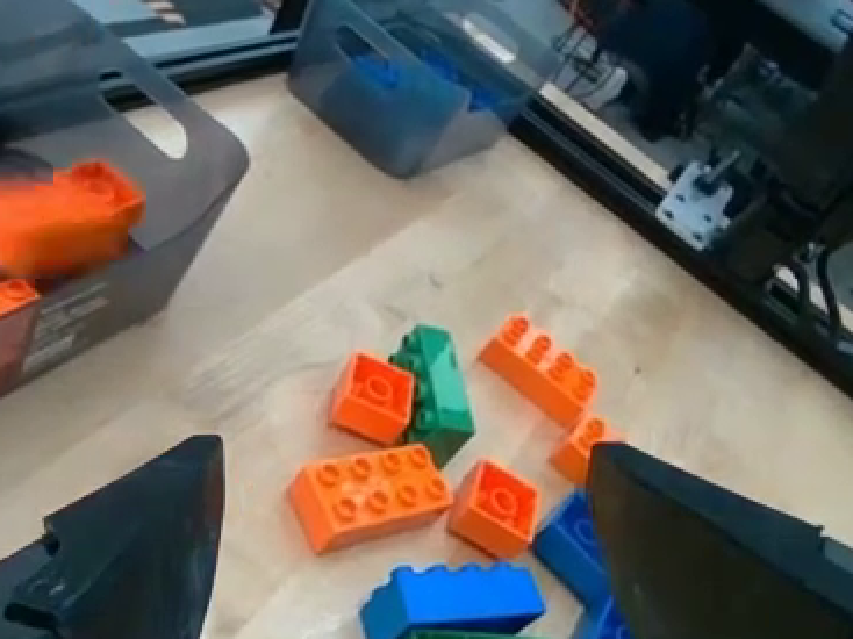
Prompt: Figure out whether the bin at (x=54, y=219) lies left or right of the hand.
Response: Left.

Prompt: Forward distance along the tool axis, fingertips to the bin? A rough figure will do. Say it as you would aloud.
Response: Twenty-one centimetres.

